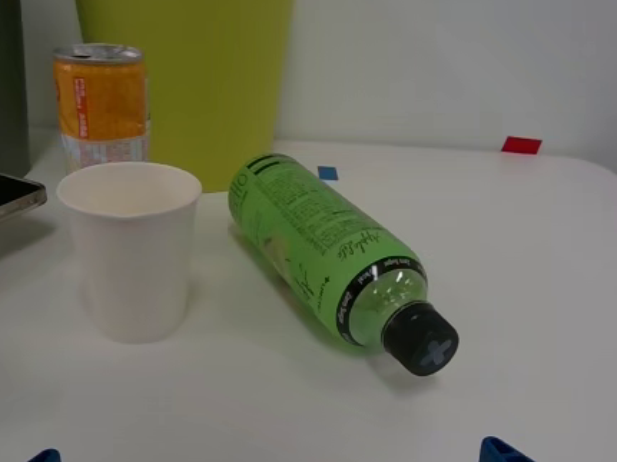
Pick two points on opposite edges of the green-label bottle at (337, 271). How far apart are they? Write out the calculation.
Actual size ≈ 5.8 cm
Opposite edges: (307, 302), (382, 228)
Apparent size = √((382 - 307)² + (302 - 228)²) = 105 px
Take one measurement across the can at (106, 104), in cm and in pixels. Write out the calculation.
Actual size ≈ 5.0 cm
Opposite edges: (59, 109), (147, 100)
Apparent size = √((147 - 59)² + (109 - 100)²) = 88 px
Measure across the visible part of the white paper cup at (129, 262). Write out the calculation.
Actual size ≈ 9.9 cm
Opposite edges: (129, 162), (129, 342)
Apparent size = 342 - 162 = 180 px
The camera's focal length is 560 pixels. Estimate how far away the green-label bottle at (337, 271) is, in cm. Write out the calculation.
Distance from the camera = focal length × actual size / apparent size = 560 × 5.8 / 105 = 30.9 cm
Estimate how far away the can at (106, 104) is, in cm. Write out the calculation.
Distance from the camera = focal length × actual size / apparent size = 560 × 5.0 / 88 = 31.8 cm
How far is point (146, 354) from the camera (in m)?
0.303
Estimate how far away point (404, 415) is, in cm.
27.7
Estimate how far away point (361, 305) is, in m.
0.284
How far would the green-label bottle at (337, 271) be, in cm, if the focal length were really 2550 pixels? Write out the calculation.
Distance from the camera = focal length × actual size / apparent size = 2550 × 5.8 / 105 = 140.9 cm
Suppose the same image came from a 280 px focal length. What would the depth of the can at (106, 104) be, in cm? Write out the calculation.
Distance from the camera = focal length × actual size / apparent size = 280 × 5.0 / 88 = 15.9 cm
